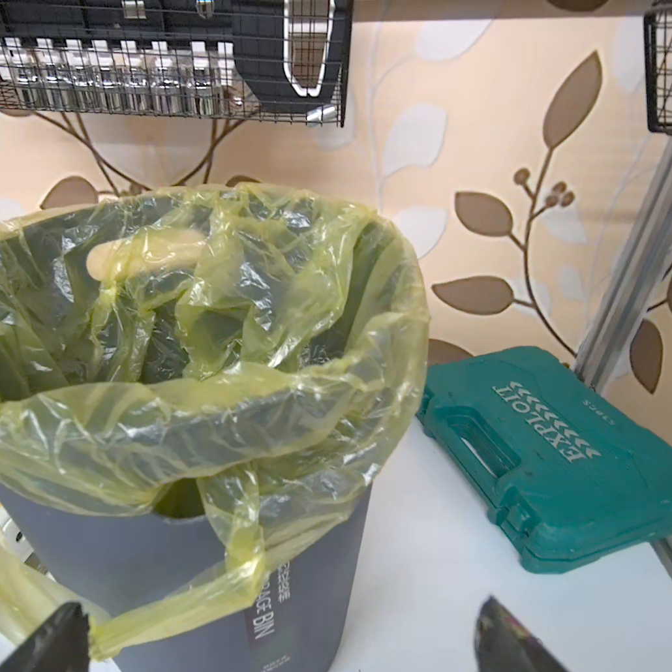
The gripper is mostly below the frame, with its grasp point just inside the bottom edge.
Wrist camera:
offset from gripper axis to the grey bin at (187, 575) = 3.6 cm to the left, 4.3 cm down
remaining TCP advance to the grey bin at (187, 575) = 5.2 cm
